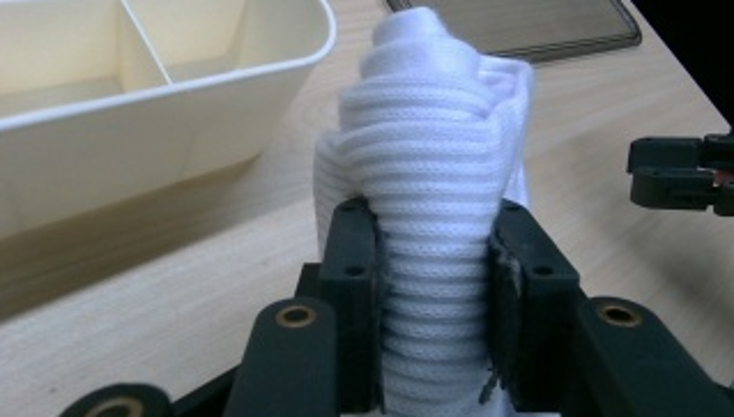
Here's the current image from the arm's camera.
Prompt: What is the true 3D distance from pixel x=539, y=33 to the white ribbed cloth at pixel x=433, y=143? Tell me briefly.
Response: They're about 37.5 centimeters apart.

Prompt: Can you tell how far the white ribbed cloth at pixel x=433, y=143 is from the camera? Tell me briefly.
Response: 9.3 centimeters, roughly.

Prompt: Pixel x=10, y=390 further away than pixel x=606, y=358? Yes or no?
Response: yes

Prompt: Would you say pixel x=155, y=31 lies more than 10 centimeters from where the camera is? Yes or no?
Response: yes

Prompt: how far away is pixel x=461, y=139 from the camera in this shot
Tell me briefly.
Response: Around 9.3 centimeters.

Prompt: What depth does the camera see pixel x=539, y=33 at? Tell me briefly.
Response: 41.5 centimeters.

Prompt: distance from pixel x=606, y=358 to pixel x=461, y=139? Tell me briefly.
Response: Approximately 4.7 centimeters.

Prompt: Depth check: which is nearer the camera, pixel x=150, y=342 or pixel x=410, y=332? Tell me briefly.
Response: Should be pixel x=410, y=332.

